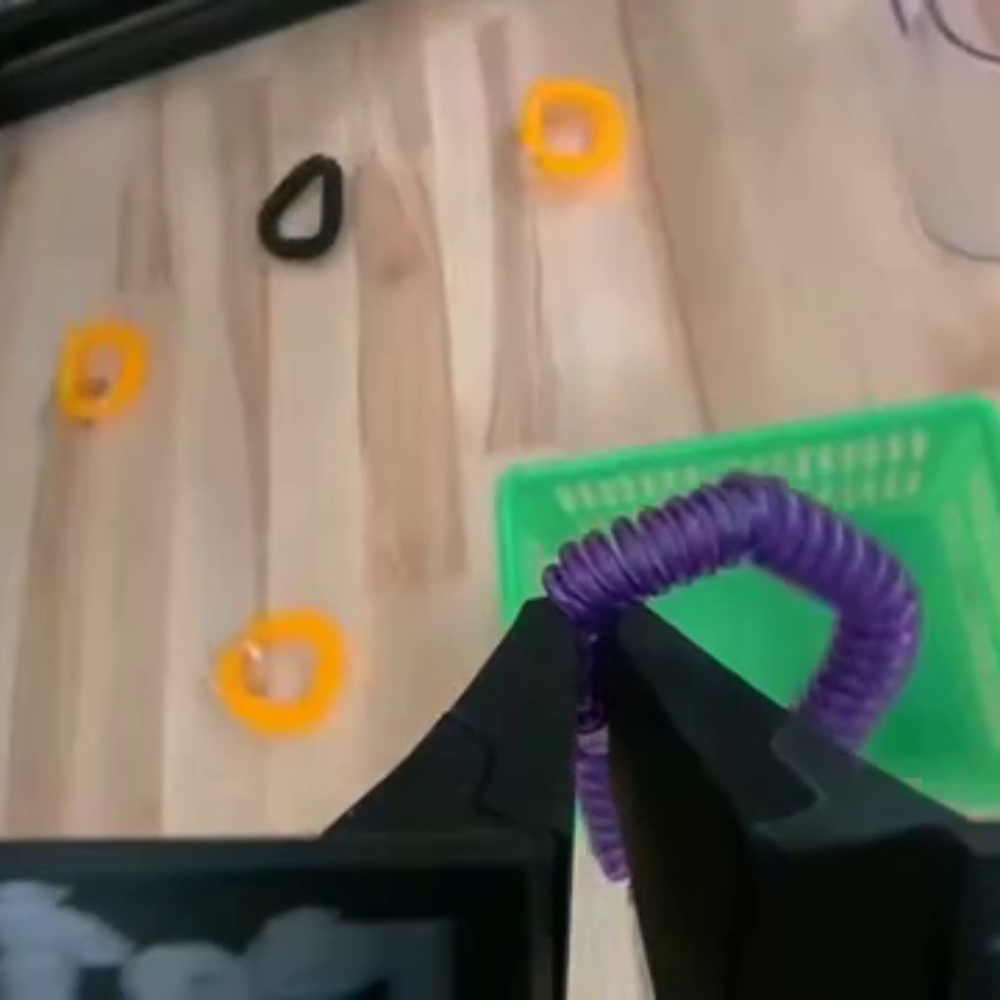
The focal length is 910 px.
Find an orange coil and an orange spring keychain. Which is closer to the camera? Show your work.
Orange coil: at (562, 95), depth ≈ 41.1 cm
Orange spring keychain: at (304, 626), depth ≈ 35.7 cm
Compare the depths: 35.7 < 41.1
Answer: orange spring keychain
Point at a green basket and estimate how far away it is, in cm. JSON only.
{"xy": [981, 737], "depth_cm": 27.2}
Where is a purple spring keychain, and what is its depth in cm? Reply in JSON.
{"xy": [748, 518], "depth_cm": 11.0}
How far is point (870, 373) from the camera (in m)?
0.330
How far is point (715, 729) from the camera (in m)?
0.073
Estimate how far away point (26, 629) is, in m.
0.396
